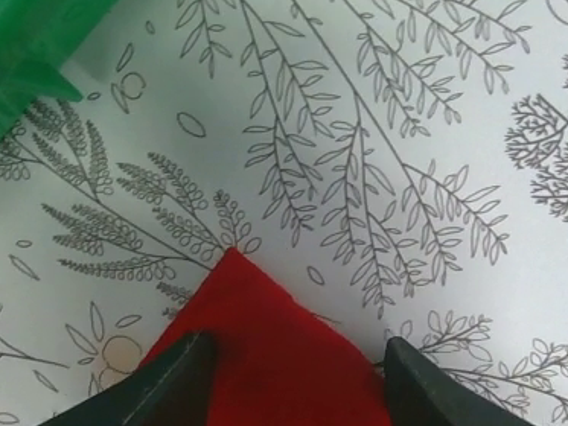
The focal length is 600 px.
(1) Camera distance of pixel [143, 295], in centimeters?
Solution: Roughly 15.1 centimeters from the viewpoint.
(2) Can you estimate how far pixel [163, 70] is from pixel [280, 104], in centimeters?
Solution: That's roughly 2.9 centimeters.
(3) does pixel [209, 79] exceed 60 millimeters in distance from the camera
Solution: Yes
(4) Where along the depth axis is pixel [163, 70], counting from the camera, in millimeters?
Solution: 146 millimeters.
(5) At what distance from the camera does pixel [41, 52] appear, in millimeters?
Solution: It's roughly 126 millimeters from the lens.
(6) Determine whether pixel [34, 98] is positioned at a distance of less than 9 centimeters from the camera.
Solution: No
